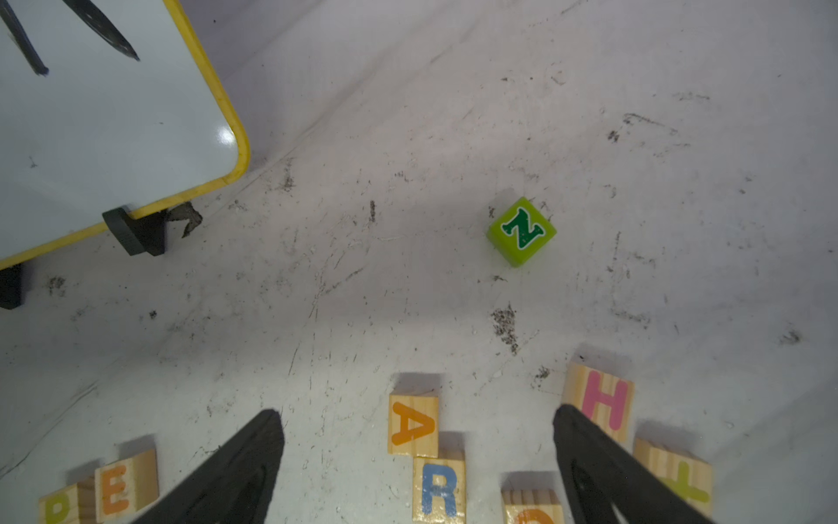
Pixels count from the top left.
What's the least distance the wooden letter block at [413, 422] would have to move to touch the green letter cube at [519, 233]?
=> 87 mm.
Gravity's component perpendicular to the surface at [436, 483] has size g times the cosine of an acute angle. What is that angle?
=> 1°.
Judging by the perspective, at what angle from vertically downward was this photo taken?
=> 13°.
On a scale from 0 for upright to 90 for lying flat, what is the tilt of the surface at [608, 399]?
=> 89°.
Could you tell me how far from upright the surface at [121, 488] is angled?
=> 89°.
